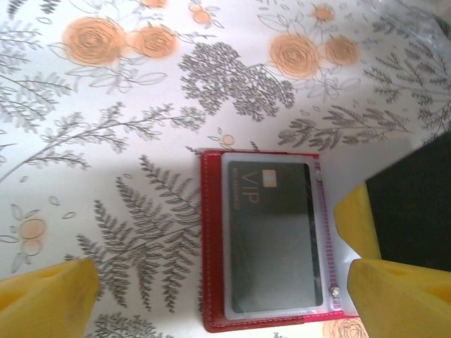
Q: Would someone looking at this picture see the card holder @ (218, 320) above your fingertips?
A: No
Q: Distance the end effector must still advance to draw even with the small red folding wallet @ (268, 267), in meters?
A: 0.05 m
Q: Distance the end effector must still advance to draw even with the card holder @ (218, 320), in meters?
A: 0.03 m
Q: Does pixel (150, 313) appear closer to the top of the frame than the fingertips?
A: No
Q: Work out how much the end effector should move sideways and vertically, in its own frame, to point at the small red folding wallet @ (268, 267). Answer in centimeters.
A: Right: 2 cm, down: 5 cm
